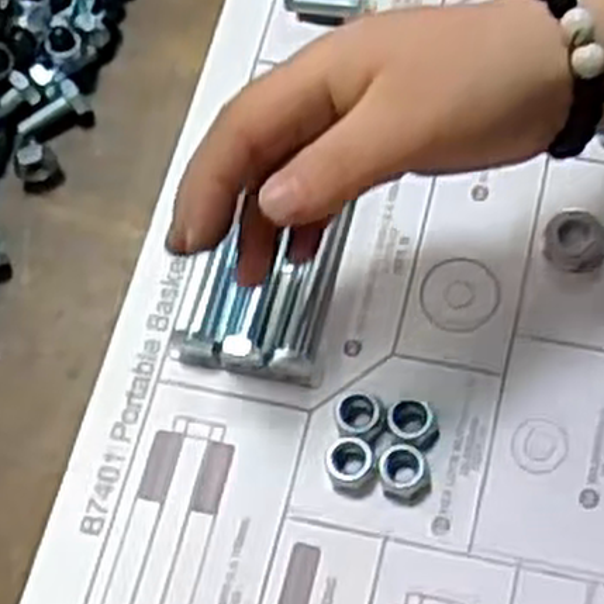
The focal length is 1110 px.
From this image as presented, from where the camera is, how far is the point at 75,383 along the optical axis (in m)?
0.448

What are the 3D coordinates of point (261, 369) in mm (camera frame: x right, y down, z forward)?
(-16, 26, 426)

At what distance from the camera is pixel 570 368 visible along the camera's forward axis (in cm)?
41.3

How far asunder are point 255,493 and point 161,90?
7.46 inches

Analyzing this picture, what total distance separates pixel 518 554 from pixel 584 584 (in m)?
0.025

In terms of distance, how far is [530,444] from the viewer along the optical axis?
404 mm

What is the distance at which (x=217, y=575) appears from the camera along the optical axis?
397 mm

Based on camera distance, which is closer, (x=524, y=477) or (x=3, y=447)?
(x=524, y=477)

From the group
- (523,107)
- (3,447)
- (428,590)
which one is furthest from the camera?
(3,447)

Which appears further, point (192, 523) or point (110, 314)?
point (110, 314)

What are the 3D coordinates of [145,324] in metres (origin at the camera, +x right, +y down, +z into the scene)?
(-0.061, 0.009, 0.440)

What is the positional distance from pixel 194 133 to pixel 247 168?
141 millimetres

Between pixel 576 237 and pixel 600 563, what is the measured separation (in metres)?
0.127

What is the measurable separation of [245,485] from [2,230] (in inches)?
6.25

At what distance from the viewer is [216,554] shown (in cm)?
40.0

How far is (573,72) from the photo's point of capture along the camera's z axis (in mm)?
330

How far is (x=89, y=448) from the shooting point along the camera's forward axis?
42.3cm

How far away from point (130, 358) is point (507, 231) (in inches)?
6.13

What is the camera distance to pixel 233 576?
1.300 ft

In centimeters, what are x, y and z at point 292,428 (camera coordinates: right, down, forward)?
(-0.4, 4.8, 41.7)

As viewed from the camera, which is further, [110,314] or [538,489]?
[110,314]

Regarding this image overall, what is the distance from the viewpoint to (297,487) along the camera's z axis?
406 millimetres

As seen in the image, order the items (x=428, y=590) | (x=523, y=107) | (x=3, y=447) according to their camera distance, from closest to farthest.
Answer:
(x=523, y=107) → (x=428, y=590) → (x=3, y=447)
